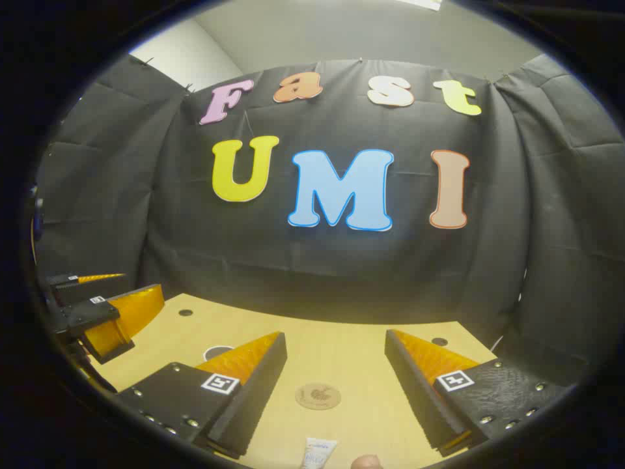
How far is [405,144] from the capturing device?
662 millimetres

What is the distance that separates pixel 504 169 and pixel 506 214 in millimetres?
215

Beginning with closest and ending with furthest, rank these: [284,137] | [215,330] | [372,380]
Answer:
1. [372,380]
2. [215,330]
3. [284,137]

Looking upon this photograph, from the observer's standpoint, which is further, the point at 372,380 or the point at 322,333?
the point at 322,333

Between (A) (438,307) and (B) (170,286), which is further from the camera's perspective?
(B) (170,286)

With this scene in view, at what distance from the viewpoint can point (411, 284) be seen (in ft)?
2.158

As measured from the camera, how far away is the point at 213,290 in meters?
0.853

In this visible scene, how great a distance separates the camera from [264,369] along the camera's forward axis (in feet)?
0.304

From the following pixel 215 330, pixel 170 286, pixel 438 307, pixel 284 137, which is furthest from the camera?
pixel 170 286

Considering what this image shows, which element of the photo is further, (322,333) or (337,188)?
(337,188)

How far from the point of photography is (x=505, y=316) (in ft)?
1.706

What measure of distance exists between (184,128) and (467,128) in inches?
55.92

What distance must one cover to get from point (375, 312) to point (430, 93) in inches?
43.09

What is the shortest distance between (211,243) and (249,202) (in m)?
0.265

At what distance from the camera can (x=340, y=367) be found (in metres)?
0.419

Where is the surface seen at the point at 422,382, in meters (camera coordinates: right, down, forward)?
(0.048, 0.078, 0.065)

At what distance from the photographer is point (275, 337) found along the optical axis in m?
0.134

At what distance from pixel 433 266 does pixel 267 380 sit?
0.699 meters

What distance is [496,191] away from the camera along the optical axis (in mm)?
554

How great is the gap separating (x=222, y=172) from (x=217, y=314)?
25.67 inches

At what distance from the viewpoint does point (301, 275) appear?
76.3 cm

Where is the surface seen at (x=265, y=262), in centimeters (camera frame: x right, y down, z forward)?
(-18.4, 12.2, 79.7)

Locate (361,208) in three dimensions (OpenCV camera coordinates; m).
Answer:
(0.165, -0.102, 0.696)
